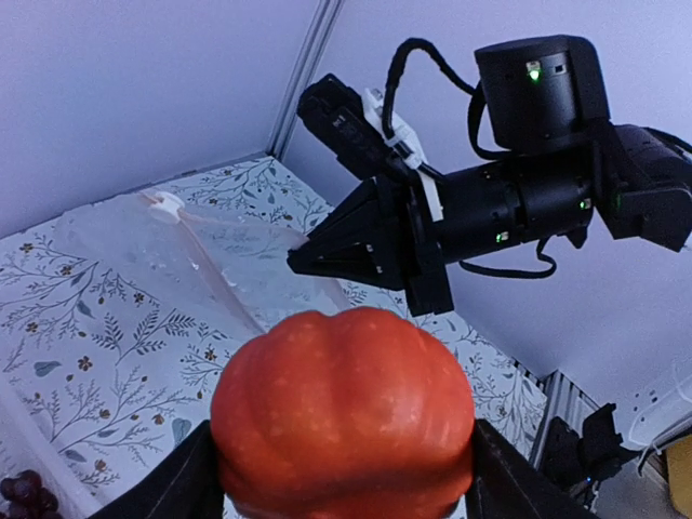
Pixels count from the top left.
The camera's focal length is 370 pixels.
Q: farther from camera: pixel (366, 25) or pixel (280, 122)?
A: pixel (280, 122)
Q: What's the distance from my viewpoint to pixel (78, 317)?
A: 33.9 centimeters
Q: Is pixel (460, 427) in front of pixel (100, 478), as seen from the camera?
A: yes
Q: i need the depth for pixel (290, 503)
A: 7.1 centimeters
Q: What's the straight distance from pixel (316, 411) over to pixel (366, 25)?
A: 66.3 centimeters
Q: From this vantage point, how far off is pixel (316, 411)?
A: 7.4 centimeters
